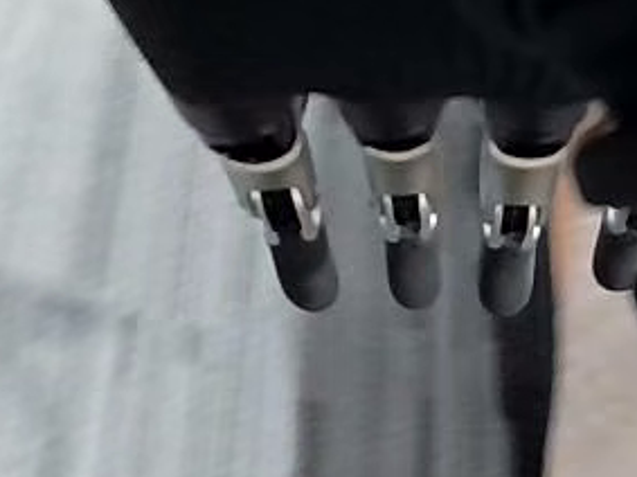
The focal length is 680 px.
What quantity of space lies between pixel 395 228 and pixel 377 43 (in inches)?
3.75

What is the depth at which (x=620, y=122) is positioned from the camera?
0.07 m

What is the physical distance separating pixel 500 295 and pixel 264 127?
0.315 ft

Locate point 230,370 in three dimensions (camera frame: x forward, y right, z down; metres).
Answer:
(0.619, -0.078, 0.118)

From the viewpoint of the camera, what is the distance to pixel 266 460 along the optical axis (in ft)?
1.84

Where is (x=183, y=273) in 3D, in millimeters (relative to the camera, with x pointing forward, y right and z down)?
(659, -120, 35)

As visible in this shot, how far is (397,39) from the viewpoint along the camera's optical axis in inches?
3.17

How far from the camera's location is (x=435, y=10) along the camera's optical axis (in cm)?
7.5

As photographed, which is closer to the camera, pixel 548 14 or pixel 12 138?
pixel 548 14

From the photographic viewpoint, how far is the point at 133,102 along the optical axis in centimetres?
73.1

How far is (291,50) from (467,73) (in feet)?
0.07

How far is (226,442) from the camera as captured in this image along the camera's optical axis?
567 mm

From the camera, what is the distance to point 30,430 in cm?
55.1

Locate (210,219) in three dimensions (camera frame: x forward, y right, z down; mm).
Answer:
(697, -100, -14)

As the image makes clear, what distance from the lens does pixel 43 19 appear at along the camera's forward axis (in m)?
0.74

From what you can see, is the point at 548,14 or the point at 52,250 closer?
the point at 548,14

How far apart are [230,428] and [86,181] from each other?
0.843 ft

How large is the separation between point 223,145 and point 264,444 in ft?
1.58

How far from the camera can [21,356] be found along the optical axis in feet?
1.90
